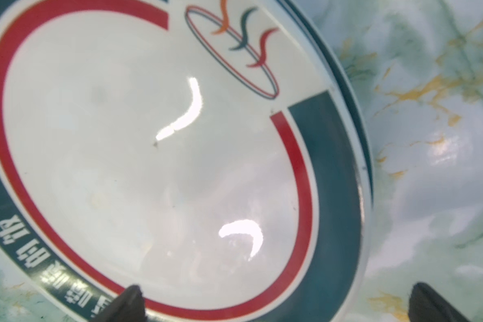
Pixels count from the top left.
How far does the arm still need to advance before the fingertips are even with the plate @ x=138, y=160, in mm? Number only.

36

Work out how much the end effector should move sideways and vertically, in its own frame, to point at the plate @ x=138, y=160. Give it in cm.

left: 5.5, then up: 3.2

